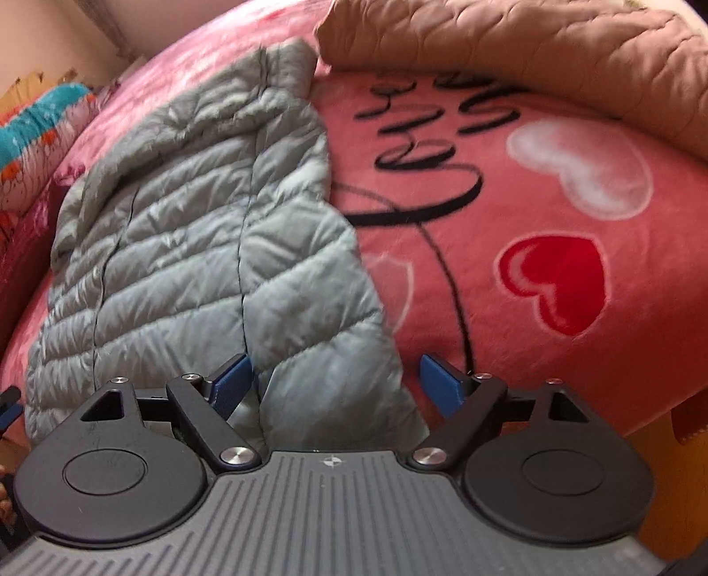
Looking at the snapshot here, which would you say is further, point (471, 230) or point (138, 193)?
point (138, 193)

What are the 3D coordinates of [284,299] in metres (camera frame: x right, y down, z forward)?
(-0.033, 0.003, 0.150)

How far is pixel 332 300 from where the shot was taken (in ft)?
0.482

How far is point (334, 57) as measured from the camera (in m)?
0.249

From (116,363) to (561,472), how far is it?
0.732 ft

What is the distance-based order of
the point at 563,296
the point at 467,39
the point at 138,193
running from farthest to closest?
the point at 138,193 → the point at 467,39 → the point at 563,296

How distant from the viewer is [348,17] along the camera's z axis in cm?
22.2

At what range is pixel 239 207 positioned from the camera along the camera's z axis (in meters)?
0.195

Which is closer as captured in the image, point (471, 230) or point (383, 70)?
point (471, 230)

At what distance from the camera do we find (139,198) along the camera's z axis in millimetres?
234

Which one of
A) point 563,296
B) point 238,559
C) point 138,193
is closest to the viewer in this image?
point 238,559

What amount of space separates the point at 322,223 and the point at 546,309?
0.383ft

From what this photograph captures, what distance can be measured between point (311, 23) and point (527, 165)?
468mm

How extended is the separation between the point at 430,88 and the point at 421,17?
0.069 meters

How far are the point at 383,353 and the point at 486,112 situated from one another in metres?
0.176

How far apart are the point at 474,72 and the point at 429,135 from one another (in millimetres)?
80

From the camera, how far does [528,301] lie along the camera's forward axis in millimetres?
133

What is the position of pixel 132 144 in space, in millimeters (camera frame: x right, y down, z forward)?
(-236, -157, 264)

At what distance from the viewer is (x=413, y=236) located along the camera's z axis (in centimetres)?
16.5

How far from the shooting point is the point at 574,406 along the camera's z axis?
70mm

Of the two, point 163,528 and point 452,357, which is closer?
point 163,528

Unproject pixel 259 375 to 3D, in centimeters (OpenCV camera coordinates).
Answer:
(-4.5, 3.8, 14.6)

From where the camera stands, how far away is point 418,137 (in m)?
0.196
